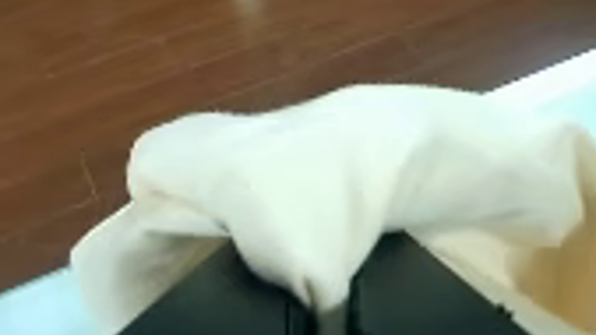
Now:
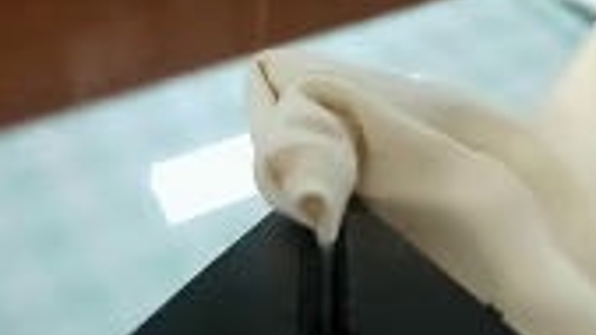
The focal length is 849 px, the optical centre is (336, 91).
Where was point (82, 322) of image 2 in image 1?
out of view
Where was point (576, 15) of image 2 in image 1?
out of view
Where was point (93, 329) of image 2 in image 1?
out of view
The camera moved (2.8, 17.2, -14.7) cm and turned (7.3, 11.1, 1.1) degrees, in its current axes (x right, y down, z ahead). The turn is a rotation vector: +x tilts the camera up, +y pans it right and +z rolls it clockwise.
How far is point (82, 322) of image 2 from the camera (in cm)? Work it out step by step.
In image 1: out of view, so can't triangulate
Depth ≈ 71.0 cm
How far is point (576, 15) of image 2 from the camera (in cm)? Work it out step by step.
In image 1: out of view, so can't triangulate
Depth ≈ 116.5 cm
